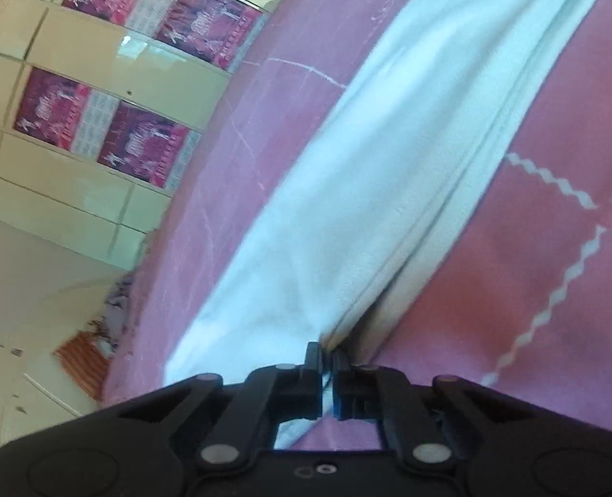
Give the 3D distance separating pixel [106, 12] and pixel [119, 167].
My estimate is 0.92 metres.
Is pixel [106, 12] more in the foreground than pixel [119, 167]? Yes or no?
Yes
What's the depth of pixel [204, 74] in this frame?
The camera is 1.76 metres from pixel [204, 74].
Depth ordering question: pixel [141, 238] in front of pixel [118, 81] relative to the camera? Yes or no?
No
How far does pixel [143, 16] sit from pixel [118, 81]?
They're about 0.38 metres apart.
Tell me which of pixel [47, 344] and pixel [143, 16] is more distant from the lens.
Looks like pixel [143, 16].
what is distance between pixel [141, 238] and pixel [47, 344]
0.96 metres or so.
